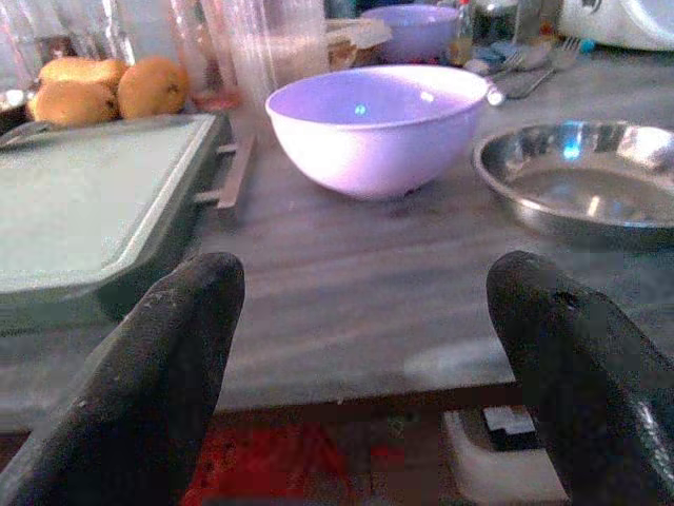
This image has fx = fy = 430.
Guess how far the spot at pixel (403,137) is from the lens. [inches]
9.0 inches
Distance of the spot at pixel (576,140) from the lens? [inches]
11.0 inches
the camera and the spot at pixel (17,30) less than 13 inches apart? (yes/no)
no
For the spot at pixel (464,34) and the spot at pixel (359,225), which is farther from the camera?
the spot at pixel (464,34)
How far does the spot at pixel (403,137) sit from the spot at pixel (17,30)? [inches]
25.9 inches
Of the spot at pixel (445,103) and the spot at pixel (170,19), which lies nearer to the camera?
the spot at pixel (445,103)
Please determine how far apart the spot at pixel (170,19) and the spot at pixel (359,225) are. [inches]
15.3 inches
